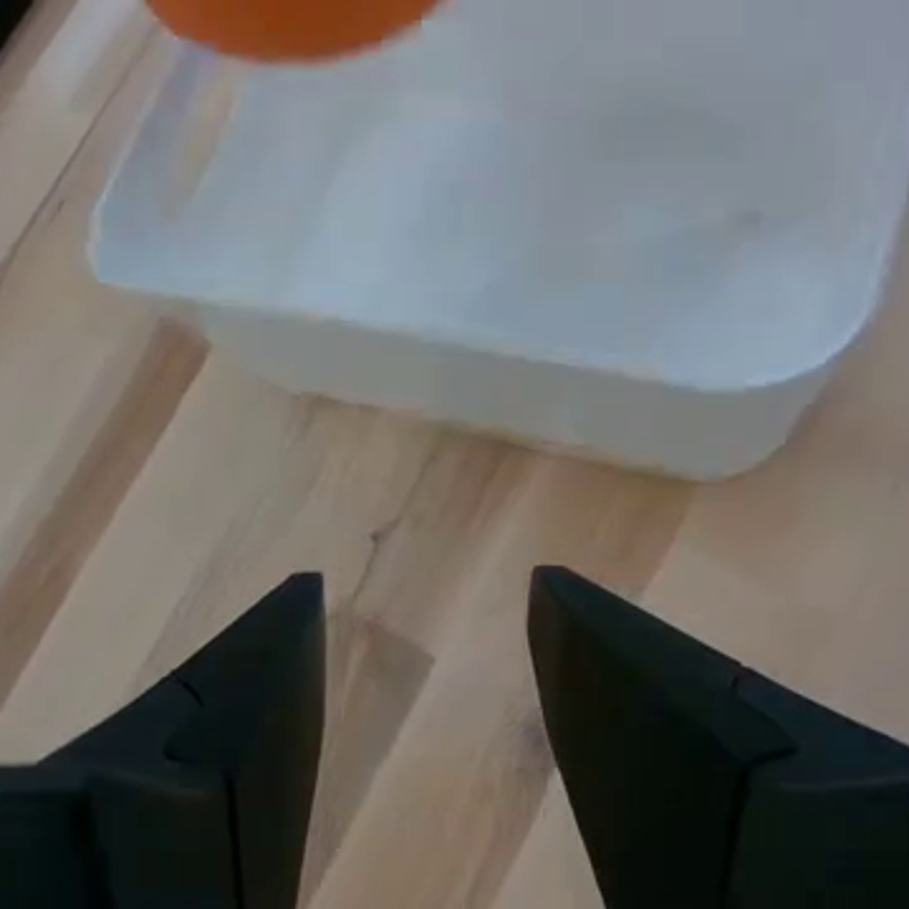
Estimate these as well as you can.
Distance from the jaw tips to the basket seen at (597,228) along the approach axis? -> 19.0 cm from the fingertips.
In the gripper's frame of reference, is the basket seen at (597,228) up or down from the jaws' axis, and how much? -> Move the gripper 3.6 cm up.
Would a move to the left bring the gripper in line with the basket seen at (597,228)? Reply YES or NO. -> NO
